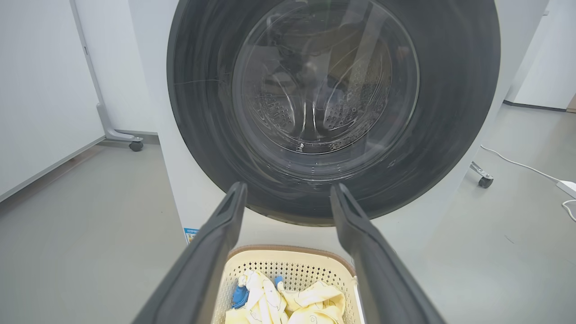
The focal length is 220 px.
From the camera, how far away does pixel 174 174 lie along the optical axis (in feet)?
1.431

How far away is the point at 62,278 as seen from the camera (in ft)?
1.721

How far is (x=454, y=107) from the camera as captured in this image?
311 millimetres

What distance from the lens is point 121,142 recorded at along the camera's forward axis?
112.7cm

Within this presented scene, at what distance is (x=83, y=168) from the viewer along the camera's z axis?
927 mm

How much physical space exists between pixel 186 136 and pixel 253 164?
12.1 cm

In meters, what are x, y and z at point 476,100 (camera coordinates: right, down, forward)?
(0.263, -0.080, 0.296)

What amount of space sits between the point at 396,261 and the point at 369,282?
0.033 feet

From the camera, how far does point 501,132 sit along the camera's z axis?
5.412 ft

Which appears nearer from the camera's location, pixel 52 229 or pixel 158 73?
pixel 158 73

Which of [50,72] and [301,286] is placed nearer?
[301,286]

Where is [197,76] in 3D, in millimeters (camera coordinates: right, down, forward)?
(-130, -120, 320)

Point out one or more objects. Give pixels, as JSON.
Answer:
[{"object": "glass", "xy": [315, 112]}]

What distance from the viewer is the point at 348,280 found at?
44.3 centimetres

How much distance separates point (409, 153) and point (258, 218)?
0.323 meters

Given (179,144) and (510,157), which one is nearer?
(179,144)

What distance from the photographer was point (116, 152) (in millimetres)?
1062

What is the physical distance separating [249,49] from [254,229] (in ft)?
1.208
